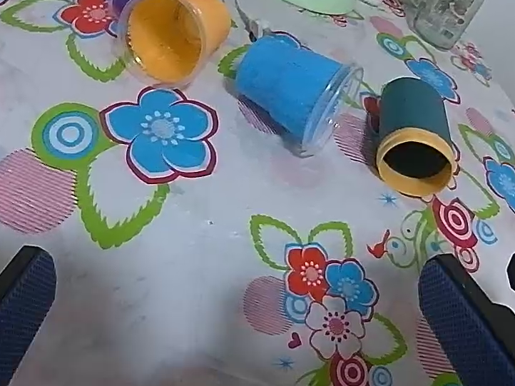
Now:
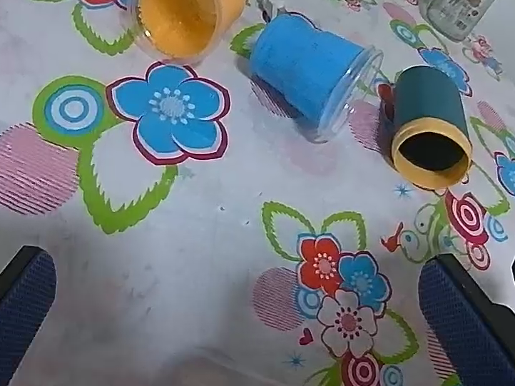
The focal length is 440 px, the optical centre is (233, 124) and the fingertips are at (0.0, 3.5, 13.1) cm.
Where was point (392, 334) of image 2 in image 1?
[380, 336]
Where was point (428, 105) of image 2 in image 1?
[410, 116]
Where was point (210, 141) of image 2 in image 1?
[200, 160]
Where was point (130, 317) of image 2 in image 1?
[124, 326]
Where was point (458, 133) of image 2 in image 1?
[440, 141]
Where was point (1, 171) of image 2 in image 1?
[4, 194]
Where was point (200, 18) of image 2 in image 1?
[188, 42]
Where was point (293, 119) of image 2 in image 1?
[279, 135]
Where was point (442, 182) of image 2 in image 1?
[428, 189]
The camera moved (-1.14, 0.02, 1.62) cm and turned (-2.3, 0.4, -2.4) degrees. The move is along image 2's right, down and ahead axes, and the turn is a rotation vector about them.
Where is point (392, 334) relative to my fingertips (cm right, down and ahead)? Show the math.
Match in image 1: (380, 336)
Lens distortion: too large to triangulate
Depth by eye ≈ 23.4 cm
Right of the camera ≈ 9.7 cm
Down from the camera ≈ 12.8 cm
From the fingertips = (right, down, depth) - fingertips = (9.7, 12.8, 23.4) - (0.0, 3.5, 13.1) = (9.7, 9.3, 10.3) cm
Would the fingertips close on that exact spot? no
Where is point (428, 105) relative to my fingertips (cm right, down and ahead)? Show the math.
Match in image 1: (410, 116)
Lens distortion: too large to triangulate
Depth by eye ≈ 32.3 cm
Right of the camera ≈ 15.4 cm
Down from the camera ≈ -1.5 cm
From the fingertips = (right, down, depth) - fingertips = (15.4, -1.5, 32.3) - (0.0, 3.5, 13.1) = (15.4, -5.0, 19.2) cm
Would the fingertips close on that exact spot? no
